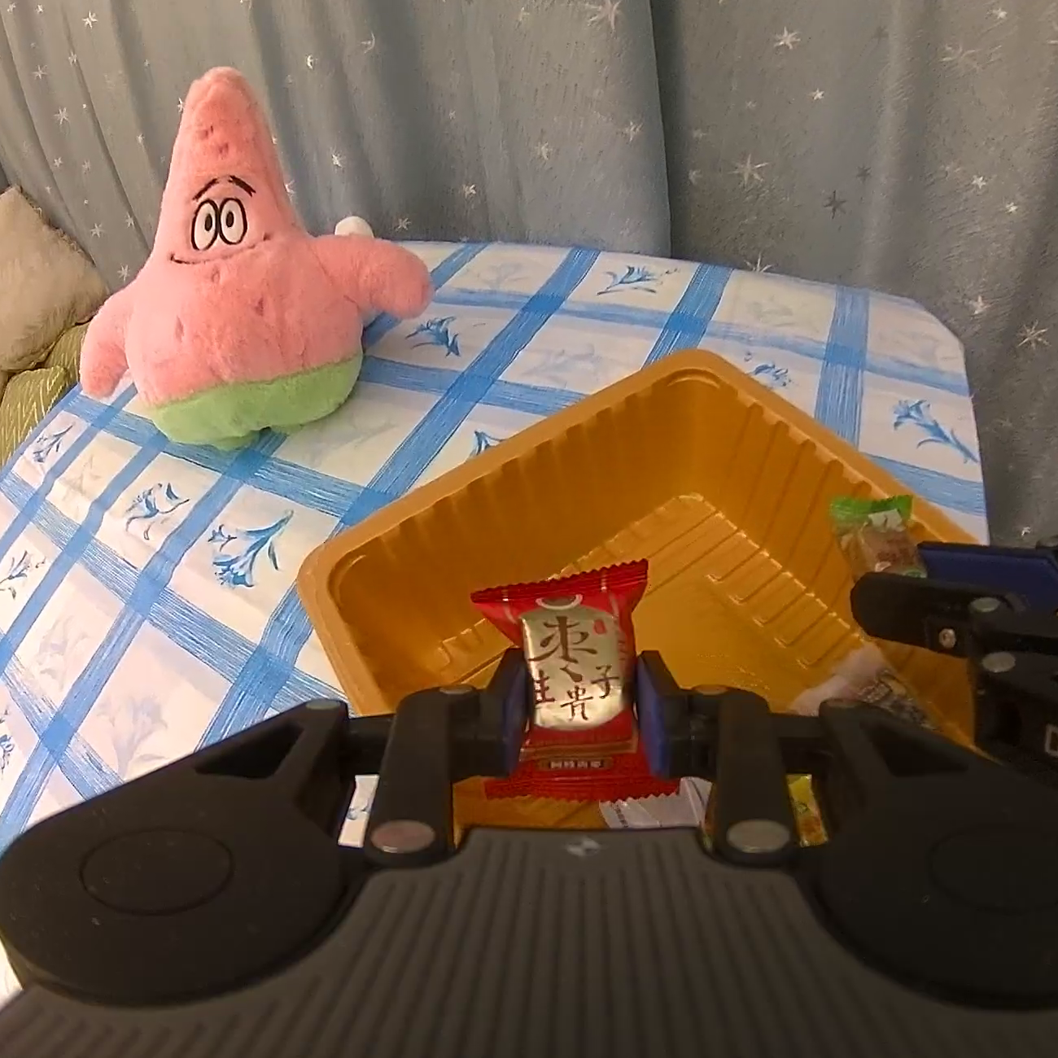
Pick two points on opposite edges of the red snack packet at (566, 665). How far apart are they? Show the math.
Actual span: about 5.8 cm
Opposite edges: (555, 577), (583, 800)
Apparent span = sqrt((583 - 555)^2 + (800 - 577)^2) = 225 px
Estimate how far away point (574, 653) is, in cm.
14.5
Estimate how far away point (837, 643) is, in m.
0.24
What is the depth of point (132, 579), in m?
0.31
